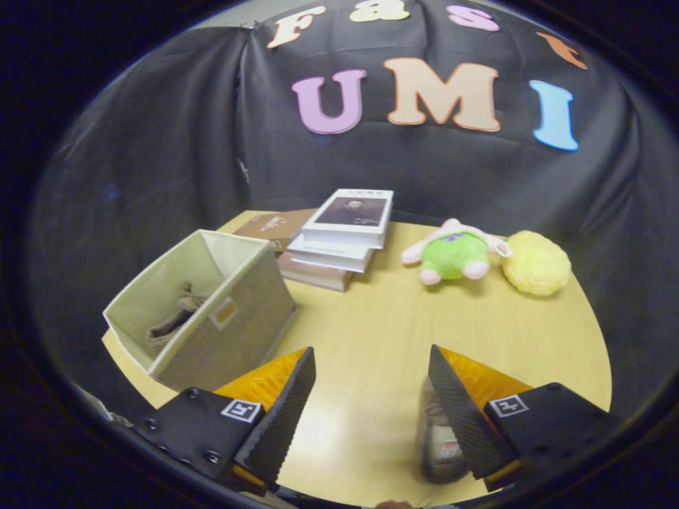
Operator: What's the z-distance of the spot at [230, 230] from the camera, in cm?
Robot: 85.5 cm.
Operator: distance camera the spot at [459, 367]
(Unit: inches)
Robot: 3.9 in.
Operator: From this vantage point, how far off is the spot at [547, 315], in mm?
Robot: 321 mm.
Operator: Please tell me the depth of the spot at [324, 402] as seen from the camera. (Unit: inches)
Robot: 10.9 in.
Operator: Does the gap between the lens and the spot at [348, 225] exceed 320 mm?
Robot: Yes.
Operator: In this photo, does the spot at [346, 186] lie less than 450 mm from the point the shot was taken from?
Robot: No.
